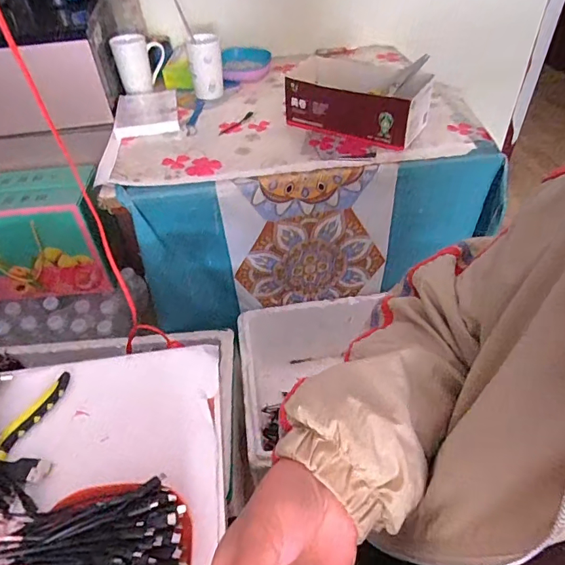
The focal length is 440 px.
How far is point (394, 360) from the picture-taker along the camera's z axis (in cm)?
31.1

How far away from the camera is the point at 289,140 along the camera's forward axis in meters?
0.868

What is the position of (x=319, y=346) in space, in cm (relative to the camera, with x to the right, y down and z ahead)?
(8.8, 15.1, 105.3)

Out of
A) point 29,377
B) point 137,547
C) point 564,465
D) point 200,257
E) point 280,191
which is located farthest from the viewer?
point 200,257

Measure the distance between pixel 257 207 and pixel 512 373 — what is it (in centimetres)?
59.9

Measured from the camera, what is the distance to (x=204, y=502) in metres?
0.394

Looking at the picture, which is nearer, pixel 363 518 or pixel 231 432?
pixel 363 518

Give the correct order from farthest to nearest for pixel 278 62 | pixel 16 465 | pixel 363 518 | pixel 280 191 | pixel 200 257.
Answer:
pixel 278 62, pixel 200 257, pixel 280 191, pixel 16 465, pixel 363 518

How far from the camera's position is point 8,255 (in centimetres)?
91.9

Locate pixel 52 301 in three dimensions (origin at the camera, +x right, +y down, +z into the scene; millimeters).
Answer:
(-525, 43, 1013)

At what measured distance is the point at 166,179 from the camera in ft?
2.515

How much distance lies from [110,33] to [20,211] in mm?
477

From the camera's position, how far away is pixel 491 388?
25.2 centimetres

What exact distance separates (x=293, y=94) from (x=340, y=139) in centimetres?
12.7

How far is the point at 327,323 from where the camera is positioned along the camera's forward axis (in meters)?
0.994

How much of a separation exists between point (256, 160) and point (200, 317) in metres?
0.363

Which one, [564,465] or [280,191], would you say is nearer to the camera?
[564,465]

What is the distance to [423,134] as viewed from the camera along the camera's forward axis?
0.820 meters

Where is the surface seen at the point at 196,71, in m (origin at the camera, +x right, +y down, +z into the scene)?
(-0.183, -0.453, 0.952)

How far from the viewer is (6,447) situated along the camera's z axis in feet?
1.471

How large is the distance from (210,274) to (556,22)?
1355 millimetres

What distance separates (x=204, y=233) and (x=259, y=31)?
1.015 metres

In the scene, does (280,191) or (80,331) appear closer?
(280,191)
